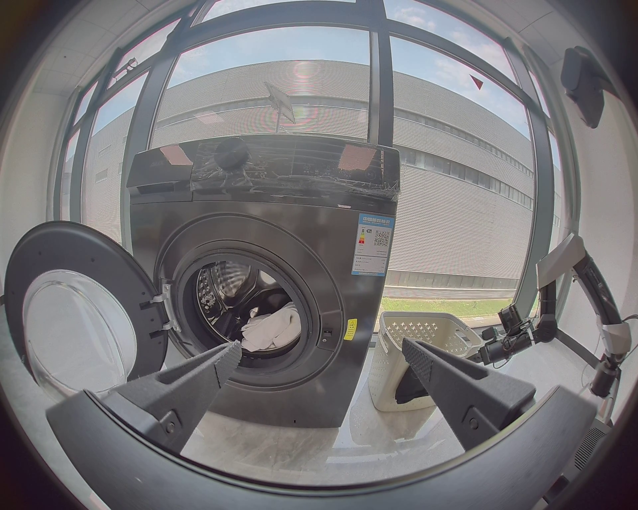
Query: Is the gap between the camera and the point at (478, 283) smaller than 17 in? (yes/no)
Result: no
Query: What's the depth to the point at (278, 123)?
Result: ~28.4 in
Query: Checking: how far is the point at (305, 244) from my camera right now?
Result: ~12.1 in
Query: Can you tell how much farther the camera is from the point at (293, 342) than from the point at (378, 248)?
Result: ~4.9 in
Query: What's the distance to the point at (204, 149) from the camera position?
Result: ~10.1 in
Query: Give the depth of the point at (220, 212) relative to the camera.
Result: ~11.3 in
